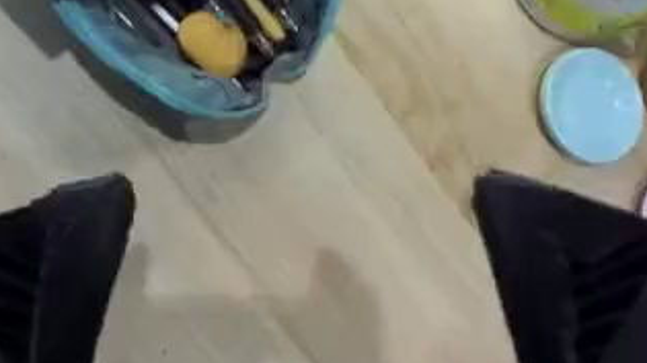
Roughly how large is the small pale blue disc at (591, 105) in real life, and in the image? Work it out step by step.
Real span ≈ 8.1 cm
Opposite edges: (591, 48), (591, 165)
Apparent span = 165 - 48 = 117 px
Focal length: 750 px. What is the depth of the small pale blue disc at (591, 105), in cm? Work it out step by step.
Depth = focal length · real span / apparent span = 750 · 8.1 / 117 = 51.9 cm
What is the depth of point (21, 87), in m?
0.42
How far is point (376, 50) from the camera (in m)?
0.48
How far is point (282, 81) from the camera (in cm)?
42.8
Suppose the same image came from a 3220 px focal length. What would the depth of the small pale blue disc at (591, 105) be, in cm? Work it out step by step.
Depth = focal length · real span / apparent span = 3220 · 8.1 / 117 = 222.9 cm
